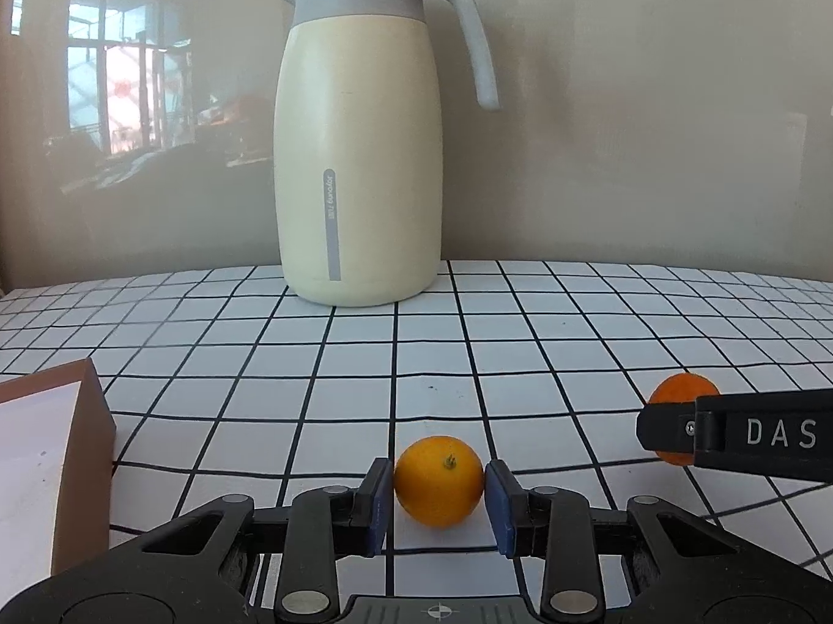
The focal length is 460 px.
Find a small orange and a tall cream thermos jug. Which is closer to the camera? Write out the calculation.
Small orange: pixel (438, 477), depth ≈ 14.1 cm
Tall cream thermos jug: pixel (356, 113), depth ≈ 26.3 cm
Compare the depths: 14.1 < 26.3
Closer to the camera: small orange
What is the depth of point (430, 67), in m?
0.28
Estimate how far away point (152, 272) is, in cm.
43.4
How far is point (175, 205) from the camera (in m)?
0.40
